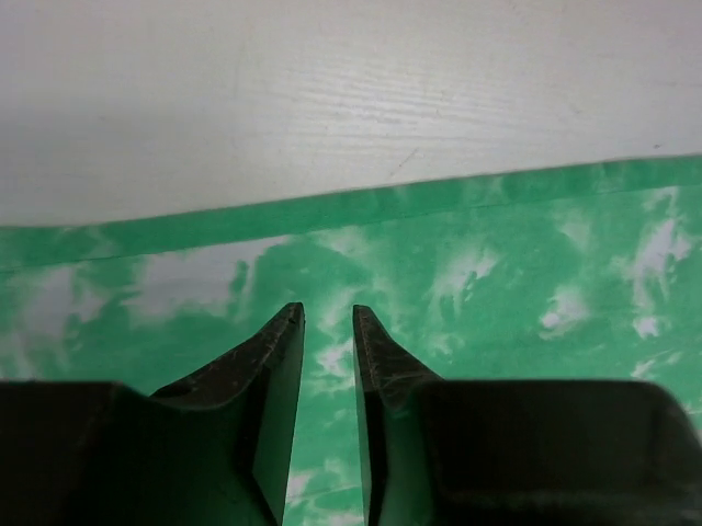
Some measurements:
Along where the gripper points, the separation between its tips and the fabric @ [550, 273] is 68 millimeters.
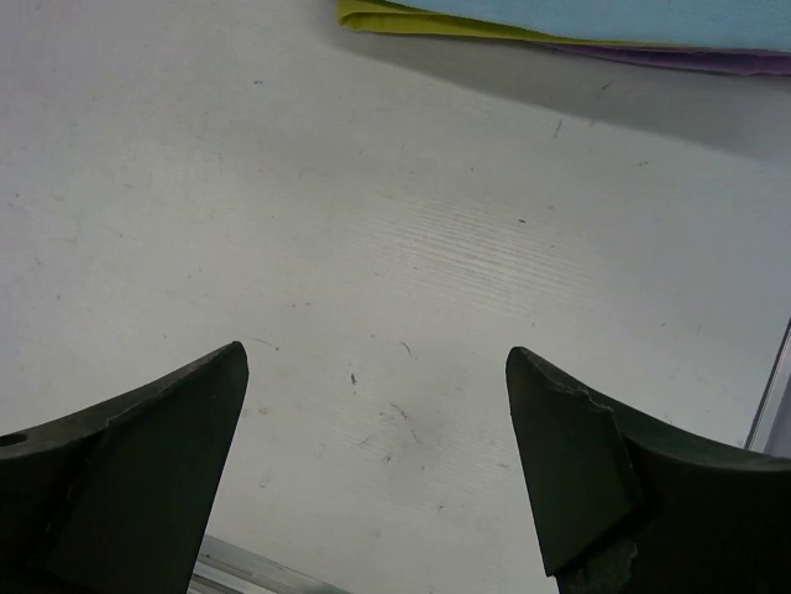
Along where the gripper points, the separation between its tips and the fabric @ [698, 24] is 176 millimeters.
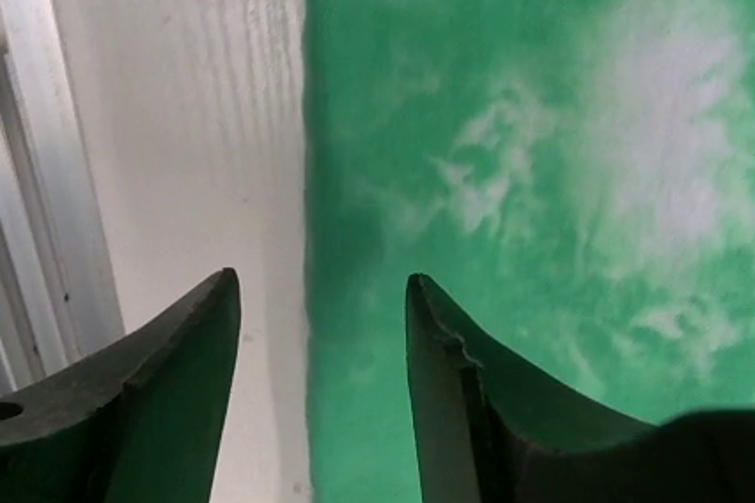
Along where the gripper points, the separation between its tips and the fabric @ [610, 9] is 47 millimeters.
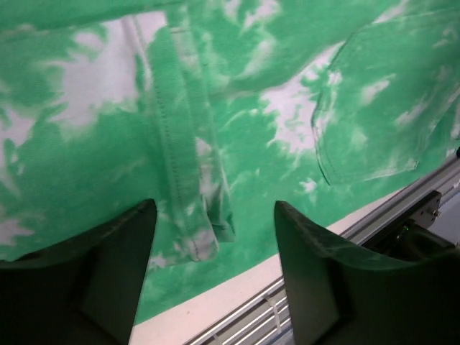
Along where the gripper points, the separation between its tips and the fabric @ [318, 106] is 101 millimeters.
